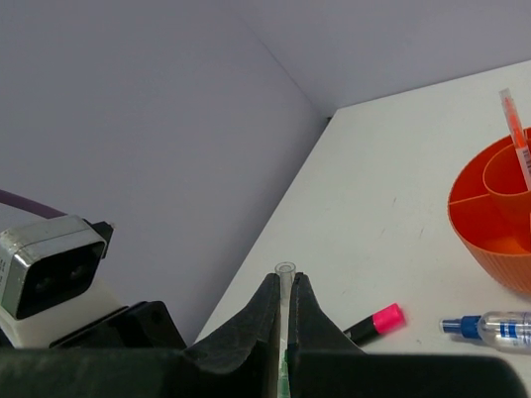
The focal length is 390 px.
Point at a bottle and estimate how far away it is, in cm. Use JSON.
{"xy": [526, 332], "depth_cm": 33.4}
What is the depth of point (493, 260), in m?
0.336
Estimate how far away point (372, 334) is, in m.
0.460
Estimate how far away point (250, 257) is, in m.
0.774
